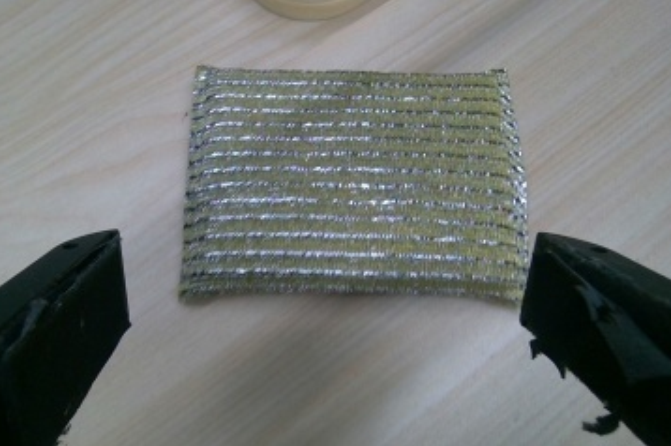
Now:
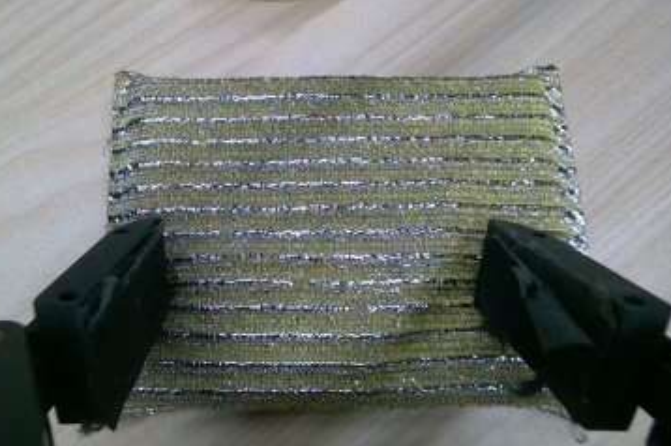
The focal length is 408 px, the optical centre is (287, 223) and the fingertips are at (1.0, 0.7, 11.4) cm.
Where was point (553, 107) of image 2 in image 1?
[503, 97]
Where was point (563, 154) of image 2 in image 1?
[510, 128]
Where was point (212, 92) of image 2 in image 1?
[267, 78]
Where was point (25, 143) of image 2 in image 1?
[125, 114]
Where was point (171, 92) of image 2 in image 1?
[238, 77]
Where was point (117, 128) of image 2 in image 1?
[196, 102]
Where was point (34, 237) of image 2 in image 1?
[132, 178]
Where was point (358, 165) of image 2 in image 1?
[367, 128]
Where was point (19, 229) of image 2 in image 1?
[121, 172]
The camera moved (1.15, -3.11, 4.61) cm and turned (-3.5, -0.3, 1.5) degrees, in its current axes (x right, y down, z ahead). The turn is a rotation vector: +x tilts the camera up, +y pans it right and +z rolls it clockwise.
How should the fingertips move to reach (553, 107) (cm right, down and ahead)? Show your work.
In image 1: (503, 97)
Lens distortion: small
With the camera's turn undone = (503, 97) rotated by (3.5, 0.3, -1.5) degrees = (507, 63)
Shift in x = 507 - 553 = -46 px
Pixels from centre = 507 - 287 = 220 px
Depth = (focal length * move right - pixels from centre * move ahead) / shift = (408 * 1.15 - 220 * 4.61) / (-46) = (469.2 - 1014.2) / (-46) = -545 / (-46) = 11.8 cm
Right of the camera = (x - centre x) * depth / focal length = (553 - 287) * 11.8 / 408 = 7.7 cm
Down from the camera = (y - centre y) * depth / focal length = (107 - 223) * 11.8 / 408 = -3.4 cm
From the fingertips = (right, down, depth) - fingertips = (7.7, -3.4, 11.8) - (1.0, 0.7, 11.4) = (6.7, -4.1, 0.4) cm
Would closing now pinch that exact spot? no
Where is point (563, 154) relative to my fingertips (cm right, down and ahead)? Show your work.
In image 1: (510, 128)
Lens distortion: small
With the camera's turn undone = (510, 128) rotated by (3.5, 0.3, -1.5) degrees = (514, 95)
Shift in y = 95 - 154 = -59 px
Pixels from centre = 95 - 223 = -128 px
Depth = (focal length * move down - pixels from centre * move ahead) / shift = (408 * (-3.11) - (-128) * 4.61) / (-59) = (-1268.88 - (-590.08)) / (-59) = -678.8 / (-59) = 11.5 cm
Right of the camera = (x - centre x) * depth / focal length = (563 - 287) * 11.5 / 408 = 7.8 cm
Down from the camera = (y - centre y) * depth / focal length = (154 - 223) * 11.5 / 408 = -1.9 cm
From the fingertips = (right, down, depth) - fingertips = (7.8, -1.9, 11.5) - (1.0, 0.7, 11.4) = (6.8, -2.6, 0.1) cm
Would closing now pinch that exact spot? no
